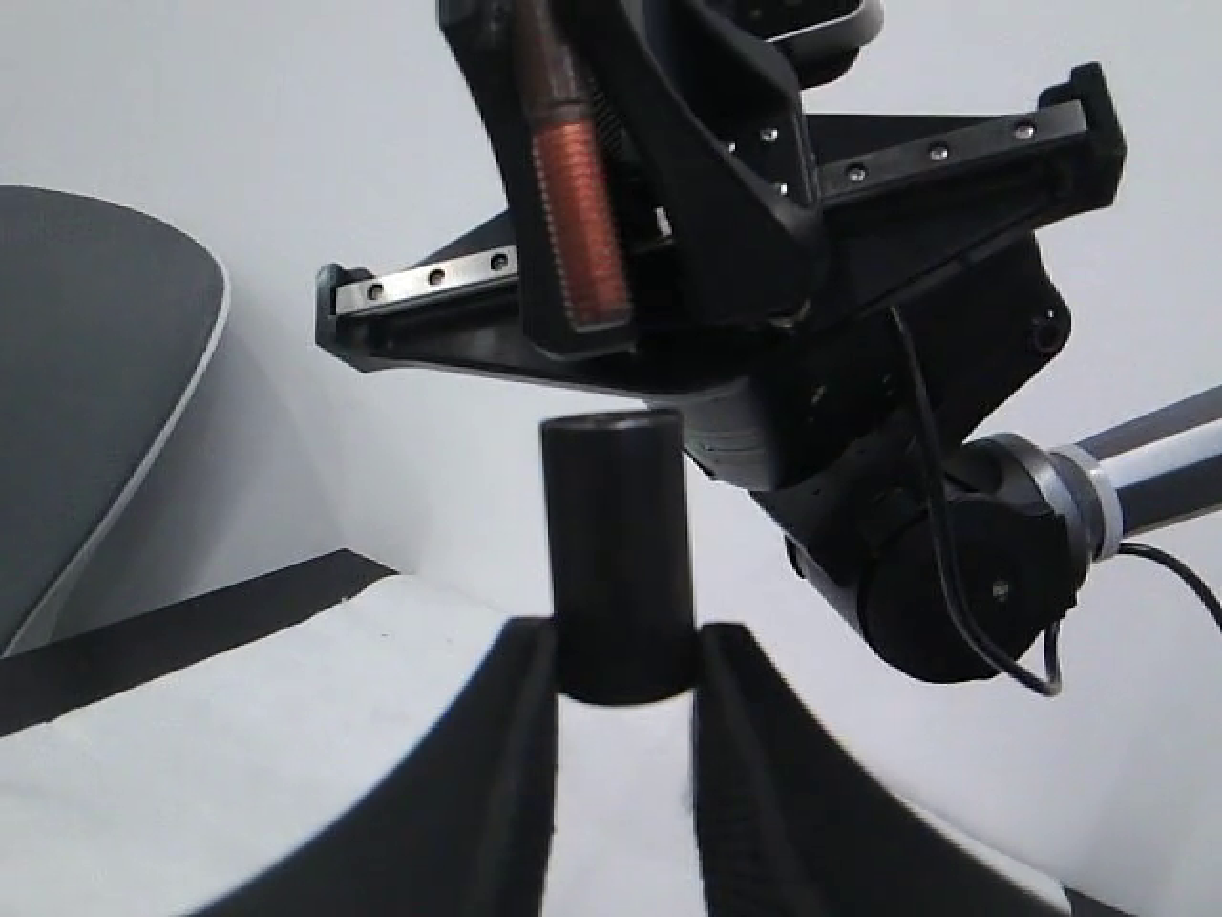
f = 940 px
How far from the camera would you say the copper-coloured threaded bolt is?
About 5.5 in.

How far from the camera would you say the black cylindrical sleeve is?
About 4.3 in.

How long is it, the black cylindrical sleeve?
About 1.3 in.

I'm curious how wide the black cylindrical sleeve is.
About 0.7 in.

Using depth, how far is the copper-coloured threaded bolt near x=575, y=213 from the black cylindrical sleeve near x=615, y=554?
About 2.2 in.

